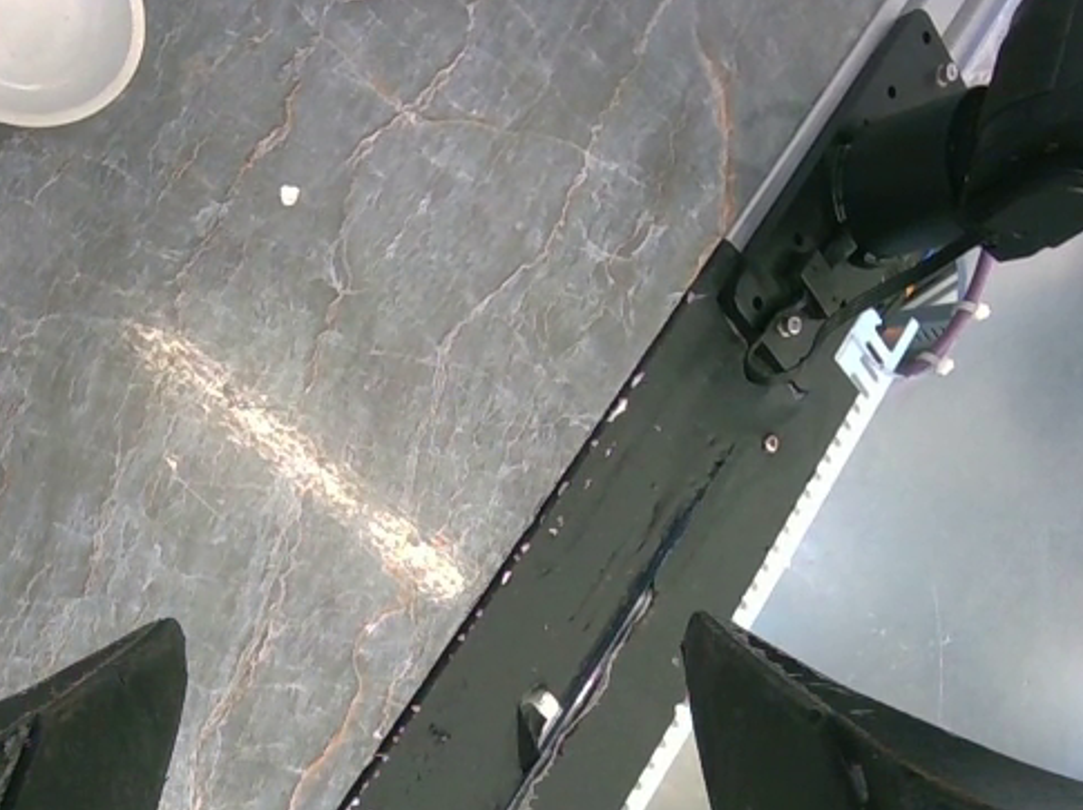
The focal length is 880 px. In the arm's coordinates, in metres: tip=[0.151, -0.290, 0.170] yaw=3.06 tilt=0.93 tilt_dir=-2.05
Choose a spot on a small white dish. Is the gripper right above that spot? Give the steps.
Small white dish: at (21, 56)
Going straight down, the gripper lands at: (215, 565)
Gap right in the picture ≈ -0.056 m
Gap up in the picture ≈ 0.146 m
Picture right, in the arm's axes = (cos(yaw), sin(yaw)) = (cos(3.06), sin(3.06)) = (-0.997, 0.082)
Picture up, in the arm's axes = (-sin(yaw), cos(yaw)) = (-0.082, -0.997)
Move = gap right · picture right + gap up · picture up = -0.056 · (-0.997, 0.082) + 0.146 · (-0.082, -0.997) = (0.044, -0.150) m
Goal = tip + move = (0.151, -0.290) + (0.044, -0.150) = (0.195, -0.440) m
Length of the move = √(0.044² + (-0.150)²) = 0.156 m
Lined up (within 0.02 m)? 0.156 ≥ 0.02, so no
